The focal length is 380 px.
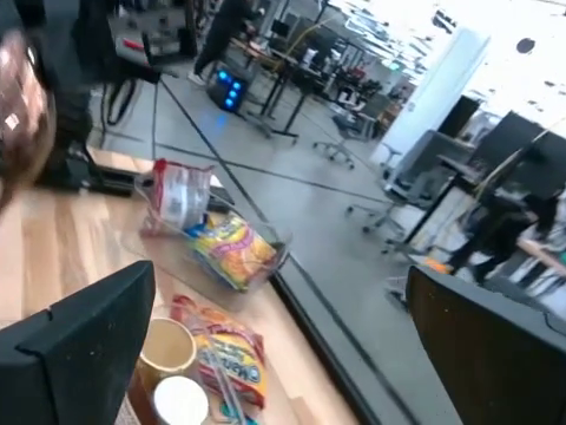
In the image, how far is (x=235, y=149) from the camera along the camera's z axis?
418.0cm

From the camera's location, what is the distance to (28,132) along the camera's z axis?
15.2cm

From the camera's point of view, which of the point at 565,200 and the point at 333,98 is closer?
the point at 565,200

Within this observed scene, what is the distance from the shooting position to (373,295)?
291.3cm

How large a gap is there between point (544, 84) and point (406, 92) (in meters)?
1.56

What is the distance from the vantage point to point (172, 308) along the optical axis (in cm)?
48.4

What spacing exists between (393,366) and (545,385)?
2.44 metres

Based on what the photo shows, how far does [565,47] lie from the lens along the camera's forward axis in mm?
4013

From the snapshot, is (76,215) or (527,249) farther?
(527,249)

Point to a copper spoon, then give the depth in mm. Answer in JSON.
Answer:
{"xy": [22, 124], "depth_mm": 150}

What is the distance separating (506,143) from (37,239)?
3.42 meters

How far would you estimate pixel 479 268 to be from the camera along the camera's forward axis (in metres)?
3.28

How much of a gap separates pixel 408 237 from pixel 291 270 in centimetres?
164.6

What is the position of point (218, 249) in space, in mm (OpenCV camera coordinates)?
(-100, 57, 583)

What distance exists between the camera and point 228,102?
5.25 m

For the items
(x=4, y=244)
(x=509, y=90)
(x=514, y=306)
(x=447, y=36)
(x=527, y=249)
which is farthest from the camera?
(x=447, y=36)

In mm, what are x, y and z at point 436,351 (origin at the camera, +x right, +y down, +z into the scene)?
(37, 34, 96)

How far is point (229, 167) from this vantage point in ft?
12.06
